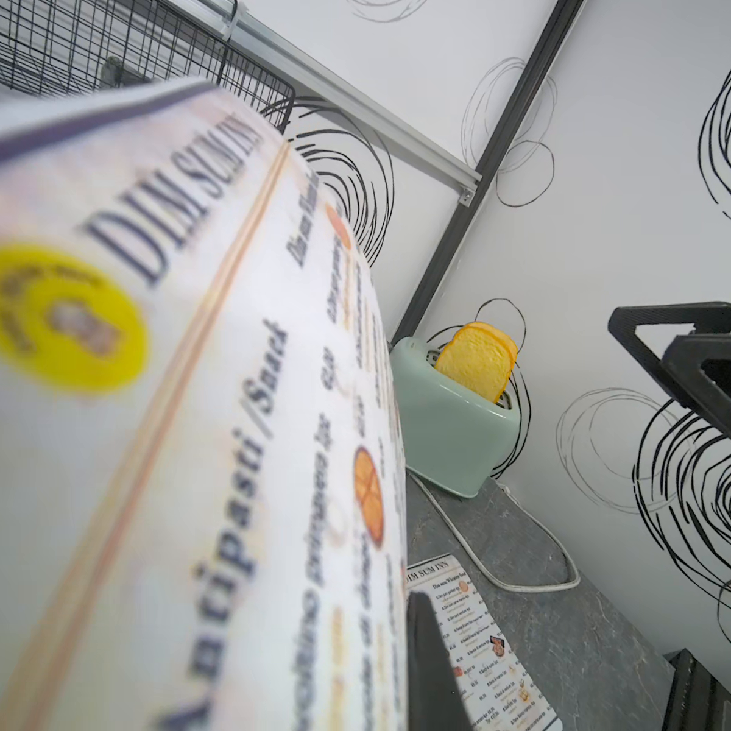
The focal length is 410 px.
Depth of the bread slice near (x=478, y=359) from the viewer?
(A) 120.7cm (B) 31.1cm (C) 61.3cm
C
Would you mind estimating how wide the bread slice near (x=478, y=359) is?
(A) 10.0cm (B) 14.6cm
A
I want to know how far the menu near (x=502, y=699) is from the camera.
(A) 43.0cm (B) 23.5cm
A
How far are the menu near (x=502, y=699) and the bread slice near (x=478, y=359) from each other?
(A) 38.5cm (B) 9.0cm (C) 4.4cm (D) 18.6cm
A
